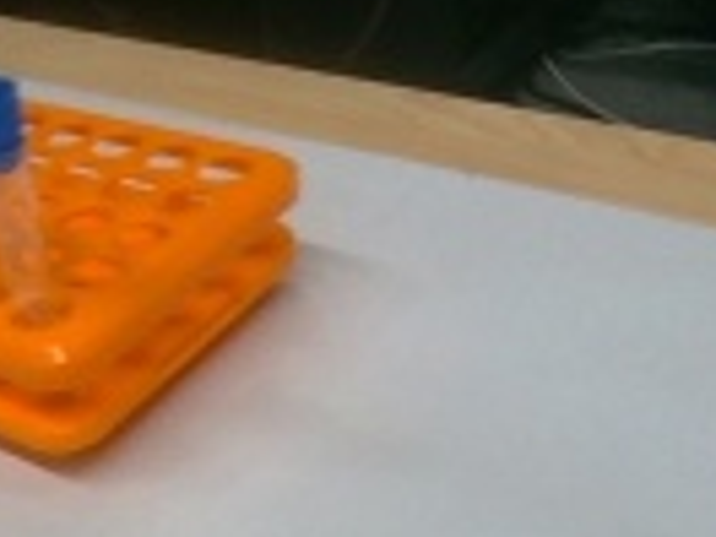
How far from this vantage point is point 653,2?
2.235m

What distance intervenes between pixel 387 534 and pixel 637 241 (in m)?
0.162

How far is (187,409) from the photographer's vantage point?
1.159 feet

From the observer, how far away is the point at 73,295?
1.064 feet

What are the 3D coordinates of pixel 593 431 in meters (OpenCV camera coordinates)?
(0.063, 0.046, 0.341)

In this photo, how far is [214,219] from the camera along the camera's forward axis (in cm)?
35.5

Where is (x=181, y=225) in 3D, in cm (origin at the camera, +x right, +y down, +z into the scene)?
(-5.3, -1.3, 35.4)

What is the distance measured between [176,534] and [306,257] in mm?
140

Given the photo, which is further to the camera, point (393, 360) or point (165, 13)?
point (165, 13)

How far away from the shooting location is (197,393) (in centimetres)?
36.0

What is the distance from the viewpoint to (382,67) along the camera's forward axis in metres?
1.739

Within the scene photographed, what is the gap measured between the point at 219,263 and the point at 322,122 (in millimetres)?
215

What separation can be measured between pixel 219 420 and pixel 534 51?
173.7 cm

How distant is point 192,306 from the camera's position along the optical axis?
35.9 cm

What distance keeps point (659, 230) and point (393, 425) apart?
136 mm

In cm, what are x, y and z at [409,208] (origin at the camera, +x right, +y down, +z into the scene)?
(1.7, -2.1, 45.0)

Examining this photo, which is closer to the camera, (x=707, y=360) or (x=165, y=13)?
(x=707, y=360)

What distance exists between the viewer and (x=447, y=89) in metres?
1.776

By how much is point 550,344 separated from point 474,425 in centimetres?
4.6

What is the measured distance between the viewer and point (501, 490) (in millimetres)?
322
